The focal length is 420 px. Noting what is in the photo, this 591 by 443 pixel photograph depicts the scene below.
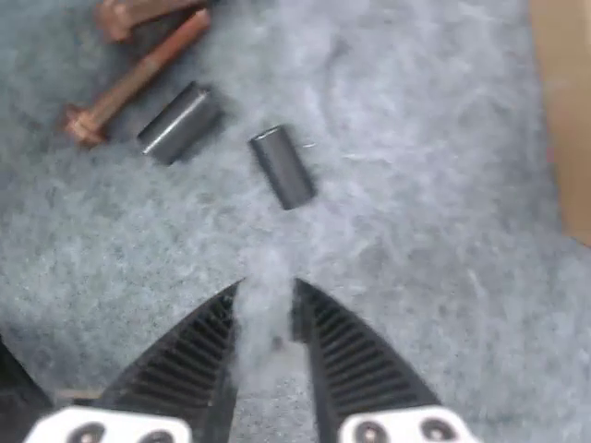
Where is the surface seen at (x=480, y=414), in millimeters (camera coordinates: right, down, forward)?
(99, 109, 237)

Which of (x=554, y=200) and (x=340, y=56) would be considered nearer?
(x=340, y=56)

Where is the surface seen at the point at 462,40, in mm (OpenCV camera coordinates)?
(70, -81, 187)

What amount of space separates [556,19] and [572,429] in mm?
225

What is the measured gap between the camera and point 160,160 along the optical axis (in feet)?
0.576

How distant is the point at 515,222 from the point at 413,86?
0.282 ft

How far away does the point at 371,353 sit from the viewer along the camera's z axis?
9.6cm

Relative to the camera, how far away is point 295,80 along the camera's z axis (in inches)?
7.25

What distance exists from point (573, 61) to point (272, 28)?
0.424ft

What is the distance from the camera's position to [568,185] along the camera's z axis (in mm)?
199

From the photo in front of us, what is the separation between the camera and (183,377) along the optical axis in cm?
8.9

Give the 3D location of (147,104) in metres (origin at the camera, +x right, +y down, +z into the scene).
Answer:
(-0.068, -0.051, 0.181)

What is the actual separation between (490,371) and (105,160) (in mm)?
224

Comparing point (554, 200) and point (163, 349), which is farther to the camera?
point (554, 200)

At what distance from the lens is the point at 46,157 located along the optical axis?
0.182 metres

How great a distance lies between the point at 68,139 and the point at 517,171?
20.7 cm

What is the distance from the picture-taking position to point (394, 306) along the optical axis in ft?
0.707

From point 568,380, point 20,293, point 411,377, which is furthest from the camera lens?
point 568,380

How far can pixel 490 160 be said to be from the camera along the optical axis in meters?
0.200

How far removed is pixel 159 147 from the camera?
0.565 ft

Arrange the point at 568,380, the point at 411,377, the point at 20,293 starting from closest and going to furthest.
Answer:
the point at 411,377, the point at 20,293, the point at 568,380

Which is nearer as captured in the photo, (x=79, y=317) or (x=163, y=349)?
(x=163, y=349)

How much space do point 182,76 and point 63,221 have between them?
85 mm
